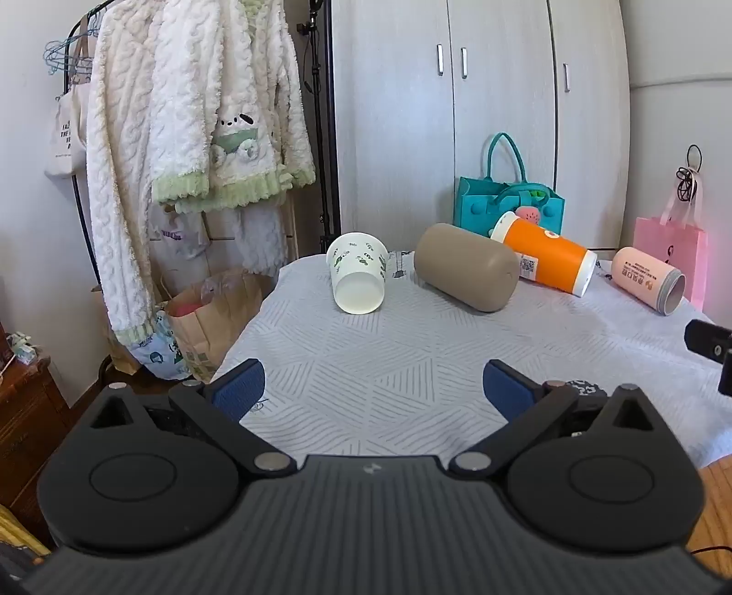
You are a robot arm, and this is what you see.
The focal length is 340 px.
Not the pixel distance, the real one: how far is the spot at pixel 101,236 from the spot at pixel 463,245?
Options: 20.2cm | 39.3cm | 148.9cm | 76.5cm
76.5cm
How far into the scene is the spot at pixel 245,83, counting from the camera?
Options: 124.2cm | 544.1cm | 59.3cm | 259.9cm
59.3cm
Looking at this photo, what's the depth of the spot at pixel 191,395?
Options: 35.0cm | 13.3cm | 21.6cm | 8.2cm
8.2cm
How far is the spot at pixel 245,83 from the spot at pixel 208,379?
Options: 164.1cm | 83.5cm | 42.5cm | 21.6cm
83.5cm
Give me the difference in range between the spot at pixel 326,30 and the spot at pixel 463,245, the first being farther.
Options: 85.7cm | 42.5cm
42.5cm
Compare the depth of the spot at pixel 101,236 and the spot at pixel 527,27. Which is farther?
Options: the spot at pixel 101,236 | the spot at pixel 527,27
the spot at pixel 527,27
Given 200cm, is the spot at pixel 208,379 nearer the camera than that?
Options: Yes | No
Yes
